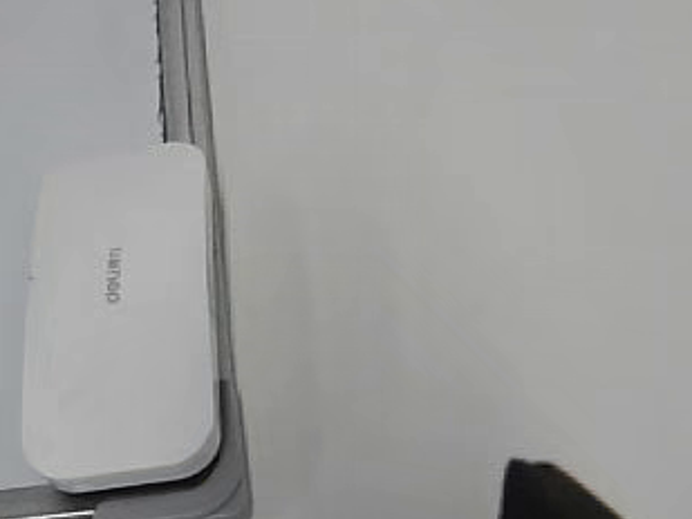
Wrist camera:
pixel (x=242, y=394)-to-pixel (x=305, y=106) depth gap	78mm
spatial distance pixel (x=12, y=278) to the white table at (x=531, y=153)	209mm
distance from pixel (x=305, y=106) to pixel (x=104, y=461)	187mm
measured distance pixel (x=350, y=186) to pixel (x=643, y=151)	114mm
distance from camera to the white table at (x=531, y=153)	446mm
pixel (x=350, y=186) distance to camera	439mm
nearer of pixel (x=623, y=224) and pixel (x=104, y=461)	pixel (x=104, y=461)
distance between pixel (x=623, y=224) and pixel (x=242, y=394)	156mm
